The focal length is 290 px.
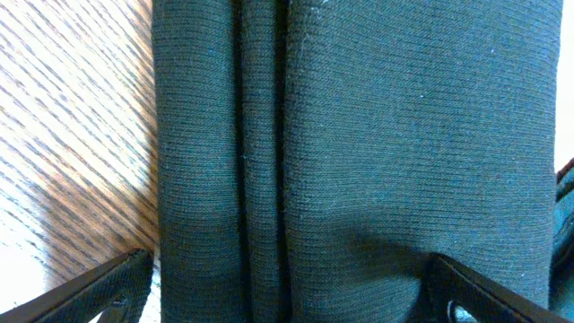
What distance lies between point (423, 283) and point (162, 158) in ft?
0.29

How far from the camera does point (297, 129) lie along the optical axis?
0.08 metres

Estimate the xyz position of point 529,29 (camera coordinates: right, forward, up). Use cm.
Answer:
(8.0, 9.6, 4.4)

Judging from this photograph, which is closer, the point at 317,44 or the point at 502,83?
the point at 317,44

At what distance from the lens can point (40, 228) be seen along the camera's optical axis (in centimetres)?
8.5

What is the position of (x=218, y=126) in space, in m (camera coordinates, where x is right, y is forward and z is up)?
(-0.020, 0.083, 0.010)

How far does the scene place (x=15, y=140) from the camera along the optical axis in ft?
0.26

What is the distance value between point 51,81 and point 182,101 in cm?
3.9

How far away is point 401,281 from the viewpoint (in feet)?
0.29

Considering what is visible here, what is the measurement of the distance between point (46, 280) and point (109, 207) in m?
0.03

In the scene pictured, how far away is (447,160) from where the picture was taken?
91 millimetres

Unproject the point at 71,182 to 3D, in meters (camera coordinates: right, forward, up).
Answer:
(-0.065, 0.087, -0.006)

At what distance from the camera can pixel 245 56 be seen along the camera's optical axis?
0.08 metres

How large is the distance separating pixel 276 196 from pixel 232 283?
0.03 m

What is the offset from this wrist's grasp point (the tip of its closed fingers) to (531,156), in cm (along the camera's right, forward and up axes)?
(8.5, 0.4, 3.6)

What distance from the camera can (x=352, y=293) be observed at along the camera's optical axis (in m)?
0.08

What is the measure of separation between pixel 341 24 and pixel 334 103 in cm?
2.1

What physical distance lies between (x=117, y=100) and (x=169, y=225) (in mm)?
42

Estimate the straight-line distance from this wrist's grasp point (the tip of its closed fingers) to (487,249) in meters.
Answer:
0.07

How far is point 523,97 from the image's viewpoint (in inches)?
3.82

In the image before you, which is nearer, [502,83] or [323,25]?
[323,25]

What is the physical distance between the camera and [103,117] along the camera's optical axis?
0.290ft

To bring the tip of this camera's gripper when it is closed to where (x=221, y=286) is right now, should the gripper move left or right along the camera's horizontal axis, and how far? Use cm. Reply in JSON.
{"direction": "left", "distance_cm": 1.9}
